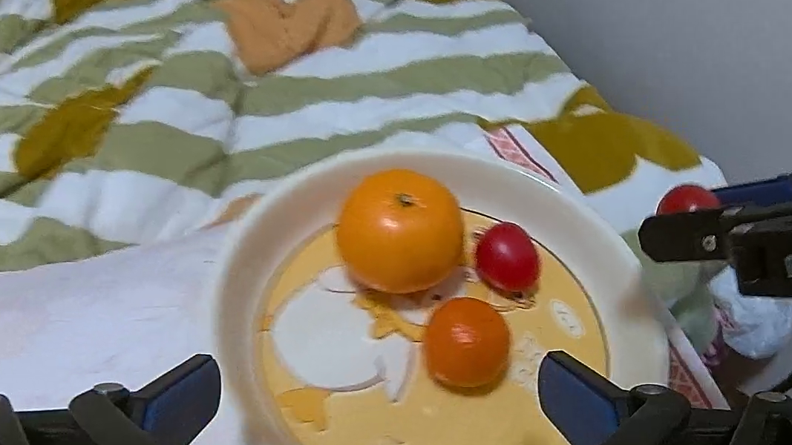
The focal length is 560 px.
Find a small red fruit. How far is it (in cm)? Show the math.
Location: (505, 255)
Edge pixels: (507, 222), (507, 291)
Size in pixels = 291 − 222 = 69 px
Real size ≈ 3.3 cm
Distance = focal length × real size / size in pixels = 560 × 3.3 / 69 = 26.8 cm
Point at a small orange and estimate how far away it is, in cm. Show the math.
Location: (398, 231)
Edge pixels: (335, 231), (463, 231)
Size in pixels = 463 − 335 = 128 px
Real size ≈ 5.7 cm
Distance = focal length × real size / size in pixels = 560 × 5.7 / 128 = 24.9 cm
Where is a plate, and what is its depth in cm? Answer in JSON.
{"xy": [381, 439], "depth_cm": 21.5}
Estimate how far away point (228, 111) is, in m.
0.648
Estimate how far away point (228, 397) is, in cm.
19.2
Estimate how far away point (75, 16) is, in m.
0.816
